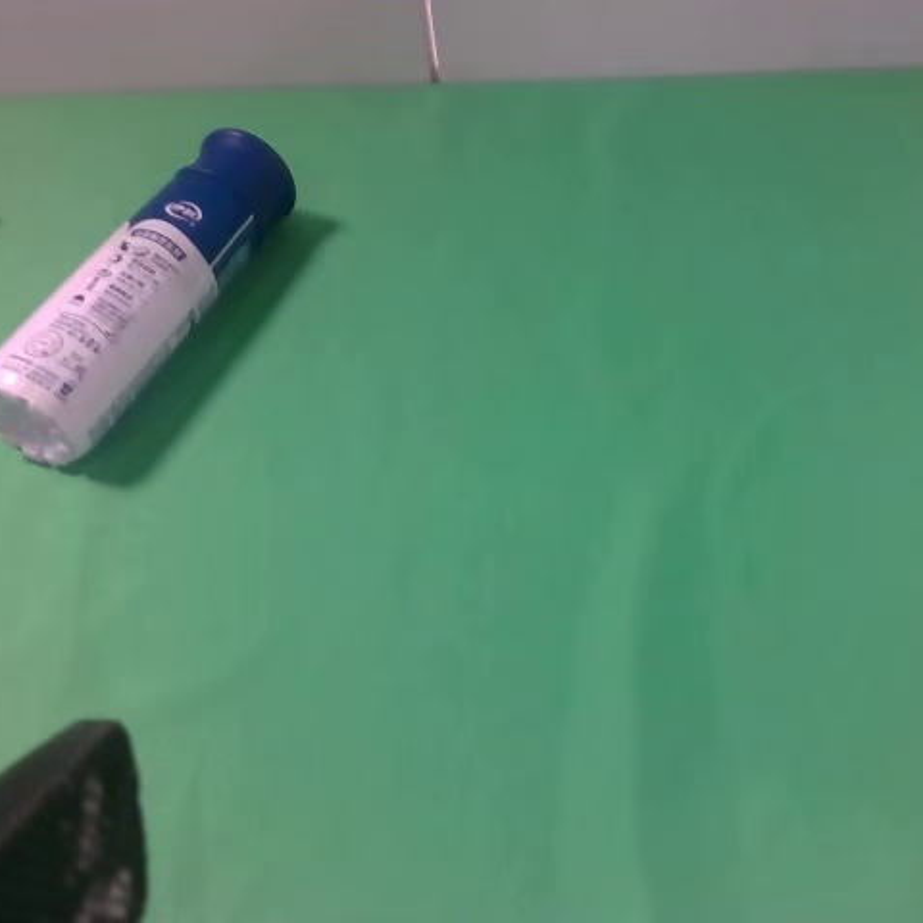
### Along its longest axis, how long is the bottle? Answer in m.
about 0.176 m

